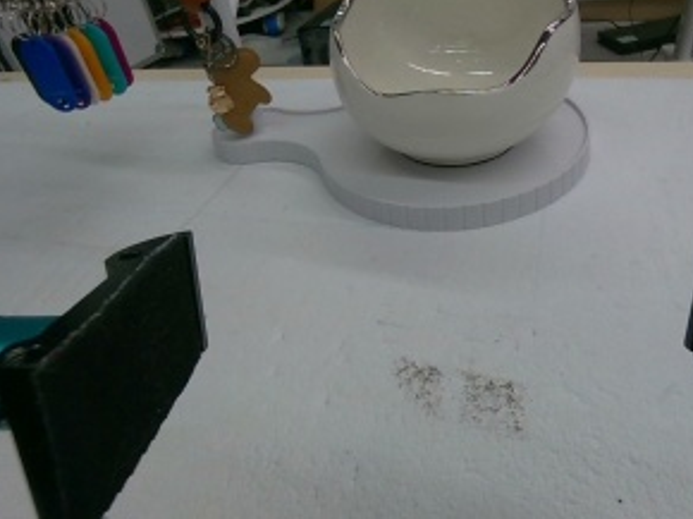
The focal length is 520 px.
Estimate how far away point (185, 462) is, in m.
0.187
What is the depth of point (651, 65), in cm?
44.6
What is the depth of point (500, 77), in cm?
31.8
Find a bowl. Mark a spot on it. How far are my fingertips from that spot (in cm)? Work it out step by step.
Where the fingertips would meet: at (429, 271), depth ≈ 11.2 cm
Bowl: at (455, 29), depth ≈ 32.3 cm
Forward = object depth − fingertip depth = 32.3 − 11.2 = 21.1 cm
Right of the fingertips ≈ 3.3 cm
Down from the fingertips ≈ -13.5 cm
Straight-line distance = √(forward² + right² + down²) = √(21.1² + 3.3² + (-13.5)²) = 25.3 cm
